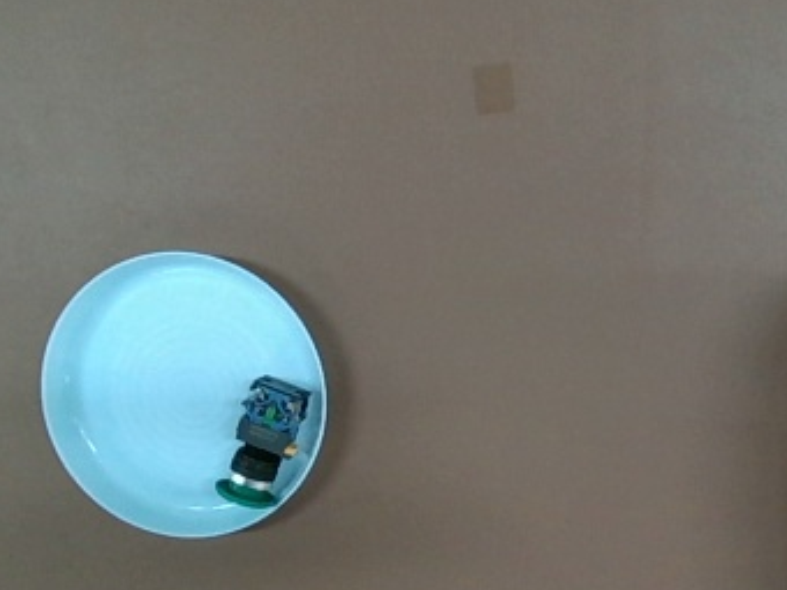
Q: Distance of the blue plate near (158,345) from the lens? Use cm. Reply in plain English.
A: The blue plate near (158,345) appears at a camera distance of 58.1 centimeters.
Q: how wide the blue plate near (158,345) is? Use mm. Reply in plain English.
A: Width-wise, the blue plate near (158,345) comes in at 184 millimeters.
